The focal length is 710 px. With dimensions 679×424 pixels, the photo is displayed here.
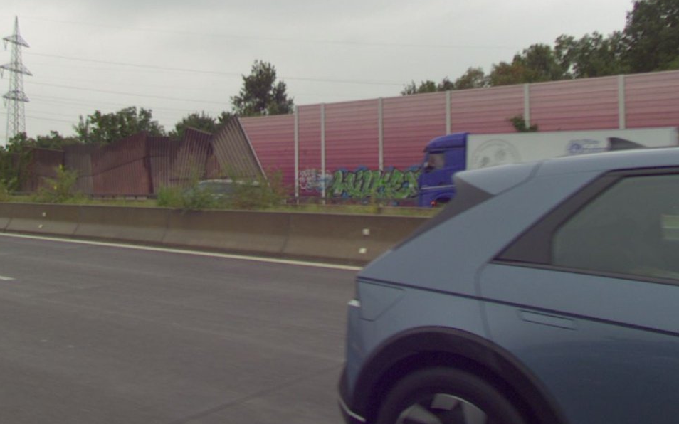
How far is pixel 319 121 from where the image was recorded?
39.9 m

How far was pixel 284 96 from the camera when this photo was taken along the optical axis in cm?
5597

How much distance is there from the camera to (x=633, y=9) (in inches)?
2615

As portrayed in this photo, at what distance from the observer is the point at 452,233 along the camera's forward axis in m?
3.99

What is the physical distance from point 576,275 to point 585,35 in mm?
67140

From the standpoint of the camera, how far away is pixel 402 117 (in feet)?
119

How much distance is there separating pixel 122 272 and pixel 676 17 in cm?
6239

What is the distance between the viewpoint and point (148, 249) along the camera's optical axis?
14.9 meters

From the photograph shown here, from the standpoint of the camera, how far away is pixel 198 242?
14699mm

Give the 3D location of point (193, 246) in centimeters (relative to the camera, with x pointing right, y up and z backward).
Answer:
(-305, -69, -1465)

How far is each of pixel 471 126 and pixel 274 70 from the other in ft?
76.0

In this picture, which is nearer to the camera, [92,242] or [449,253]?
[449,253]

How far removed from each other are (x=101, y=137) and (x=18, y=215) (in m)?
47.5

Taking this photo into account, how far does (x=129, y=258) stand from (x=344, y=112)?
26.6 meters

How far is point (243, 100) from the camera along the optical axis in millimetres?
53163

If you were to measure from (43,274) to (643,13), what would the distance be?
211 ft

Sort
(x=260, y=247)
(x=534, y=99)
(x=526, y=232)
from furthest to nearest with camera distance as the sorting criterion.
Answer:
(x=534, y=99) > (x=260, y=247) > (x=526, y=232)

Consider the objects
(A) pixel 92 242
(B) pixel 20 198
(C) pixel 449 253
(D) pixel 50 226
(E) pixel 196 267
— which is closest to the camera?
(C) pixel 449 253

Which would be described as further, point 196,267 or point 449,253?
point 196,267

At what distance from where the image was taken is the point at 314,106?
4010cm

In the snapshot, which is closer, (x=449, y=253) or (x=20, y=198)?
(x=449, y=253)

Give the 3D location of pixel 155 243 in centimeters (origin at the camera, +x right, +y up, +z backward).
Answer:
(-407, -68, -1543)

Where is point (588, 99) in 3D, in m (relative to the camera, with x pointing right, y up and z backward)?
(10.43, 4.63, -30.59)
